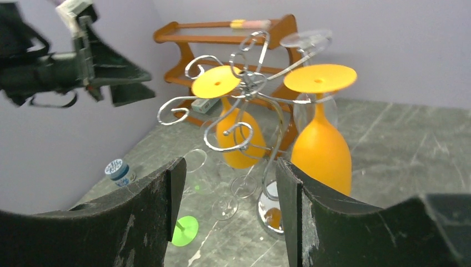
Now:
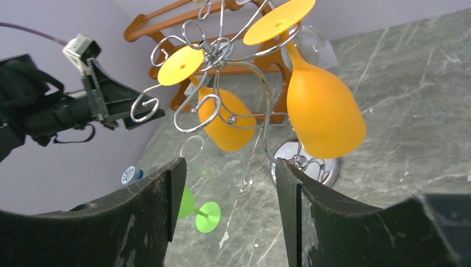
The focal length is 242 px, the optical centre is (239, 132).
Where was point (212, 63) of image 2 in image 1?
[246, 93]
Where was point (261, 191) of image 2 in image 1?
[244, 220]
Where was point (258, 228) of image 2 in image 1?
[232, 255]
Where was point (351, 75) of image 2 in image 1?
[351, 135]
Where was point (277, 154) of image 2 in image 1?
[268, 187]
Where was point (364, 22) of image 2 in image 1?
[373, 92]
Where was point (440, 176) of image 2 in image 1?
hidden
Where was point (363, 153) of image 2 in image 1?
hidden
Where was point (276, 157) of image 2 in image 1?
[267, 189]
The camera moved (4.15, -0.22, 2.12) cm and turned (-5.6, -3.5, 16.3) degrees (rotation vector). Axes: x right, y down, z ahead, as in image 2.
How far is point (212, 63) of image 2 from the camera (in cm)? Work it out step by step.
Same point in image 1: (246, 93)
Lens distortion: small
With the camera's turn undone = (246, 93) rotated by (5.6, 3.5, -16.3) degrees = (246, 66)
Disparity in x = 246 - 212 = 34 px
Pixels from centre = 246 - 239 = 7 px
Depth = (focal length × move right - pixels from centre × move ahead) / disparity = (242 × 4.15 - 7 × 2.12) / 34 = (1004.3 - 14.84) / 34 = 989.46 / 34 = 29.1 cm
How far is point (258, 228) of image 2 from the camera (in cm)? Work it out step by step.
Same point in image 1: (232, 255)
Lens distortion: small
With the camera's turn undone = (232, 255) rotated by (5.6, 3.5, -16.3) degrees = (277, 222)
Disparity in x = 277 - 258 = 19 px
Pixels from centre = 277 - 239 = 38 px
Depth = (focal length × move right - pixels from centre × move ahead) / disparity = (242 × 4.15 - 38 × 2.12) / 19 = (1004.3 - 80.56) / 19 = 923.74 / 19 = 48.6 cm
